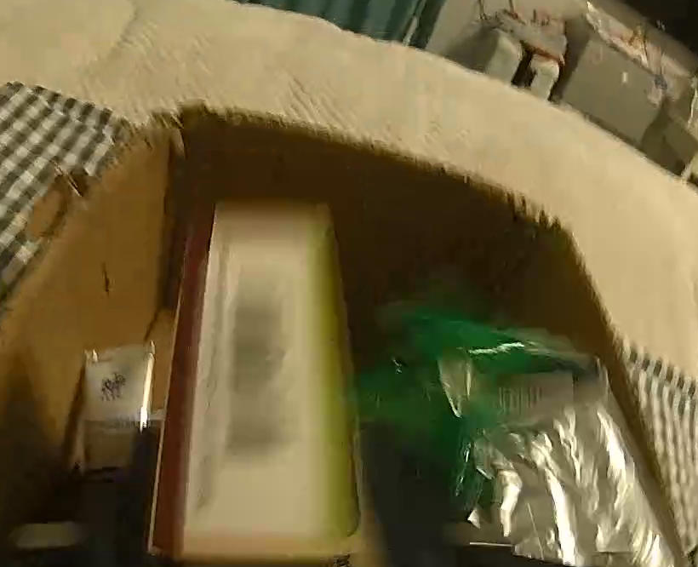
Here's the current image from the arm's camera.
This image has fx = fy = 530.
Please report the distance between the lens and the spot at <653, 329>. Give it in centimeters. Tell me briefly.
Looking through the camera, the spot at <653, 329> is about 43.2 cm away.
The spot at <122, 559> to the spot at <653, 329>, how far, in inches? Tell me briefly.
Between the spot at <122, 559> and the spot at <653, 329>, the distance is 19.2 in.
